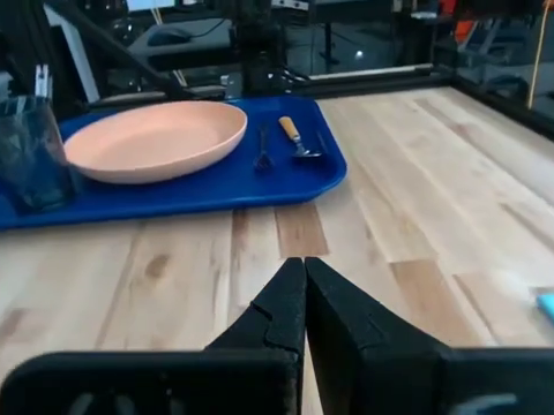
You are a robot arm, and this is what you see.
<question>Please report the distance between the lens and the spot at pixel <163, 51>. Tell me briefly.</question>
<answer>Close to 100.7 centimetres.</answer>
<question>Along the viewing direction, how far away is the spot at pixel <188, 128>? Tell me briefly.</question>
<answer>Around 58.9 centimetres.</answer>
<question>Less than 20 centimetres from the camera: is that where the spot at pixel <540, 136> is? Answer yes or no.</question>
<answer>no</answer>
